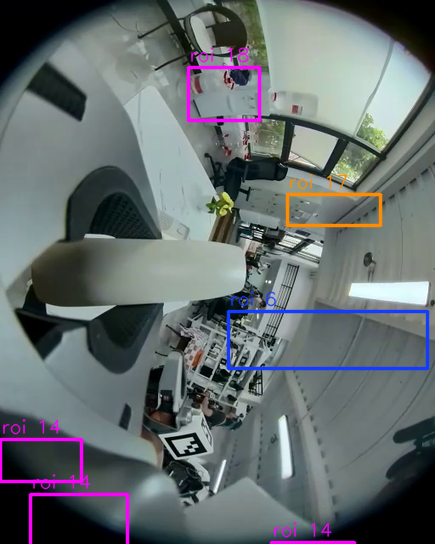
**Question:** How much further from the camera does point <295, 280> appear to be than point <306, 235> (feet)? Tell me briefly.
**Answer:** The range offset of point <295, 280> beyond point <306, 235> is 2.7 ft.

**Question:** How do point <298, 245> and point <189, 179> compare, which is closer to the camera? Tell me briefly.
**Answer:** Between point <189, 179> and point <298, 245>, the nearer to the camera turns out to be point <189, 179>.

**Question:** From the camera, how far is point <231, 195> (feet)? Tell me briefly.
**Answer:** Point <231, 195> appears at a camera distance of 5.7 ft.

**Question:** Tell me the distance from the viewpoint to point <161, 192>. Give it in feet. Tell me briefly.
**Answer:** The z-distance from the camera to point <161, 192> is 1.1 ft.

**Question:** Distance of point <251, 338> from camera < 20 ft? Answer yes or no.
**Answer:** yes

